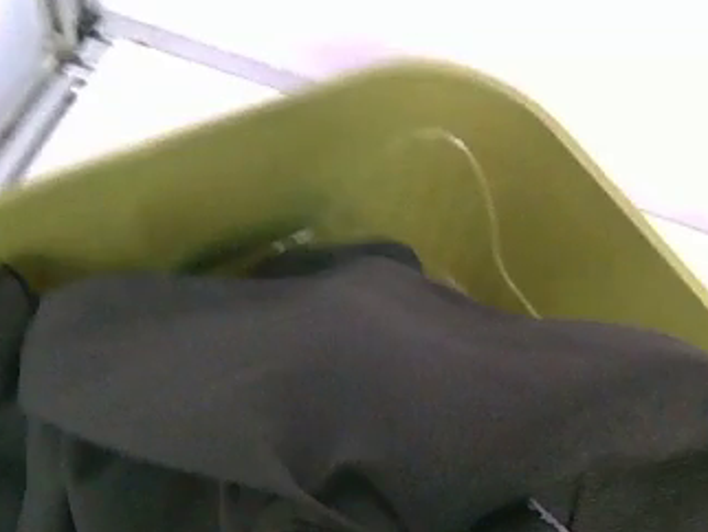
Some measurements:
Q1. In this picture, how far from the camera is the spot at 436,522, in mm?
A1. The distance between the lens and the spot at 436,522 is 90 millimeters.

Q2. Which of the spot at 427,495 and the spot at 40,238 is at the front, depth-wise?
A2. Checking the spot at 427,495 against the spot at 40,238, the one with less depth is the spot at 427,495.

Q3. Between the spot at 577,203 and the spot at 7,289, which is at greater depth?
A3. Between the spot at 577,203 and the spot at 7,289, the greater distance from the camera belongs to the spot at 577,203.

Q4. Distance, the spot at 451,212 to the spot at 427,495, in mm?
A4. The estimated distance from the spot at 427,495 to the spot at 451,212 is 392 millimeters.

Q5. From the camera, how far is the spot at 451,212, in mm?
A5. The spot at 451,212 appears at a camera distance of 483 millimeters.

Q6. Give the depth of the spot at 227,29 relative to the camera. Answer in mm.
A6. Relative to the camera, the spot at 227,29 sits at a depth of 647 millimeters.

